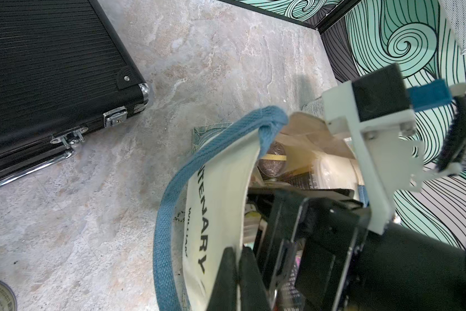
Quick one: lateral offset from the jaws to the flat black ribbed case located at (44, 62) (cm)? Digits only. Positive means right. -> -20.5
Should the gripper go up or down in the onboard camera view so it's aimed squarely at the flat black ribbed case located at (44, 62)? -> up
Estimate how much forward motion is left before the fingertips draw level with the flat black ribbed case located at (44, 62). Use cm. Digits only. -> 15.5
